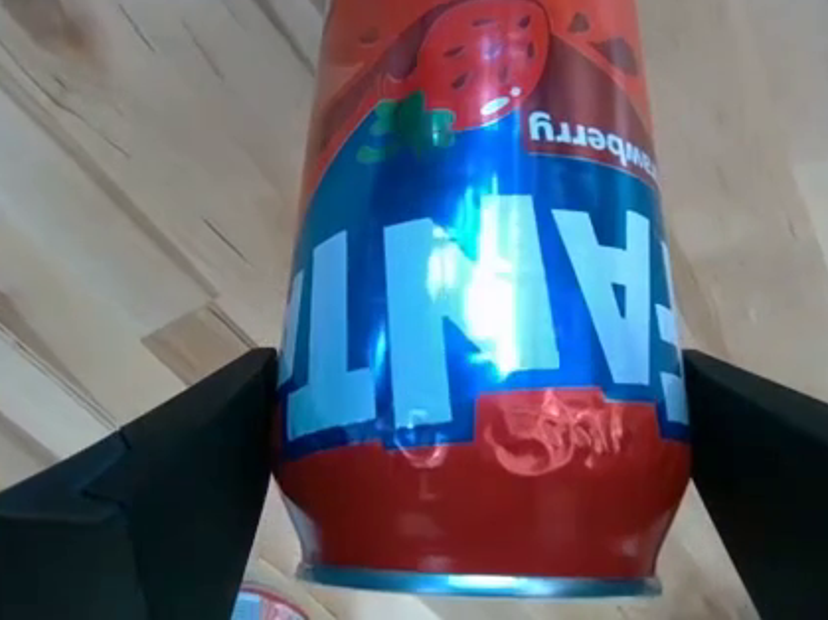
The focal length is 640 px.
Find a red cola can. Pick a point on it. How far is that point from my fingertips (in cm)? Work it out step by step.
Where the fingertips would meet: pixel (491, 375), depth ≈ 10.9 cm
Red cola can: pixel (481, 431), depth ≈ 7.6 cm
Forward = object depth - fingertip depth = 7.6 - 10.9 = -3.3 cm
Right of the fingertips ≈ -0.4 cm
Down from the fingertips ≈ 0.1 cm
Distance = √(forward² + right² + down²) = √((-3.3)² + (-0.4)² + 0.1²) = 3.3 cm
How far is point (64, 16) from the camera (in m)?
0.173
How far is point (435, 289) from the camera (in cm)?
8.2
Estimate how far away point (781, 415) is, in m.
0.078
